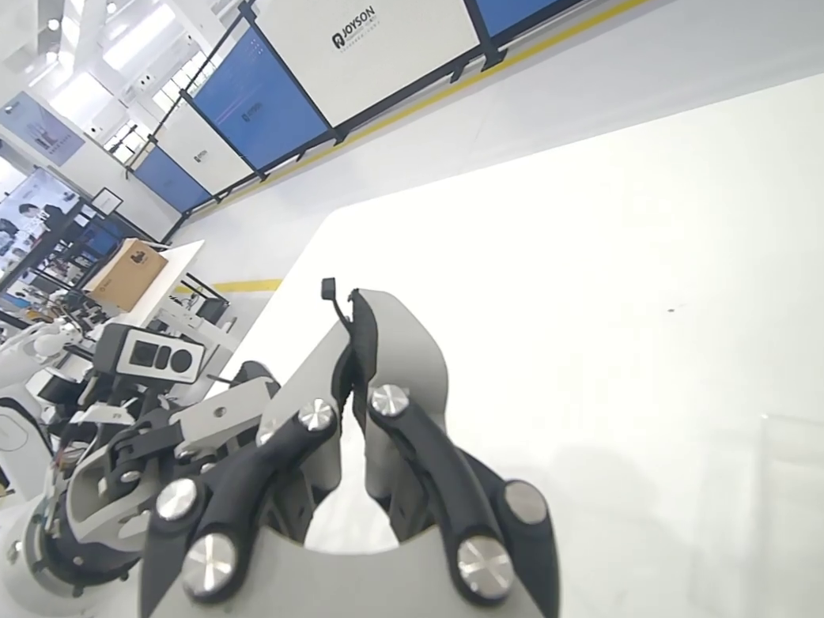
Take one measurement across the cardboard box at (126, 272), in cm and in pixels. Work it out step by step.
Real span ≈ 30.8 cm
Edge pixels: (103, 304), (148, 245)
Apparent span = √((148 - 103)² + (304 - 245)²) = 74 px
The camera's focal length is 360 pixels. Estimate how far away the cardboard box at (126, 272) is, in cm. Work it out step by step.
Depth = focal length · real span / apparent span = 360 · 30.8 / 74 = 149.8 cm
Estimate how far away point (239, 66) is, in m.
2.88
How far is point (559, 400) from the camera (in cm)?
26.0
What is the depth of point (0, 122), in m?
3.55
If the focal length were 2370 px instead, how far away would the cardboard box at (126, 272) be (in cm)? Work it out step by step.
Depth = focal length · real span / apparent span = 2370 · 30.8 / 74 = 986.4 cm
